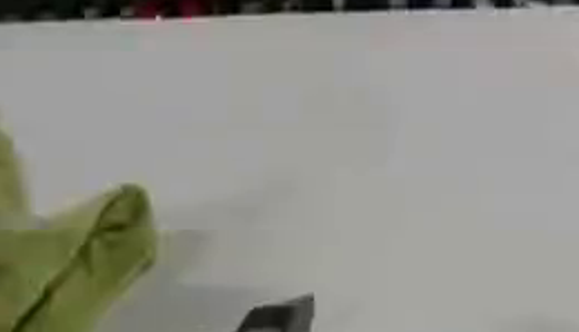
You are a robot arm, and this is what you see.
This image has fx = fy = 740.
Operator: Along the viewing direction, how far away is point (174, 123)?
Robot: In this image, the depth of point (174, 123) is roughly 524 millimeters.
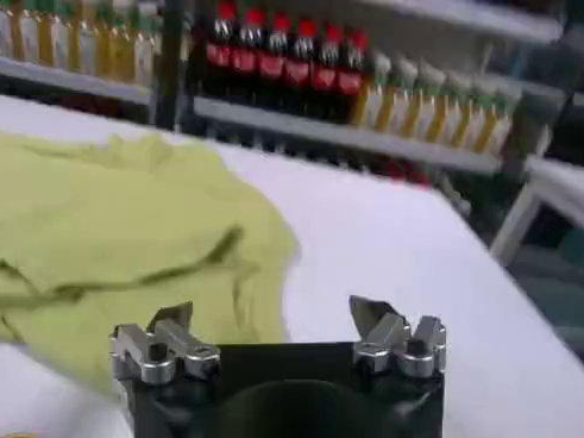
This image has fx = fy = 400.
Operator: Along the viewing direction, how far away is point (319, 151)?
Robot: In this image, the depth of point (319, 151) is roughly 1343 millimeters.
